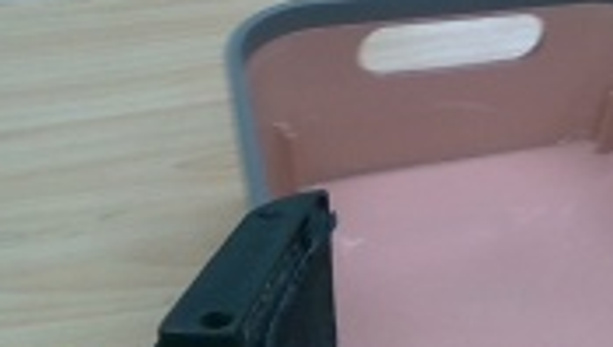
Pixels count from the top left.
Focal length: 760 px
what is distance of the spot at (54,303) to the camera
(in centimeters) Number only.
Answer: 31.2
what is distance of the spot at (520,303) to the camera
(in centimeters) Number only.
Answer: 29.3
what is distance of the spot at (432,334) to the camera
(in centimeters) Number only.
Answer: 28.4
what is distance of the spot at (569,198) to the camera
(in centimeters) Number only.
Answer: 33.6
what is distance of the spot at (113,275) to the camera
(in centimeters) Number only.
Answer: 32.2
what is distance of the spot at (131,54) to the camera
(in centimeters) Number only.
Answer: 44.6
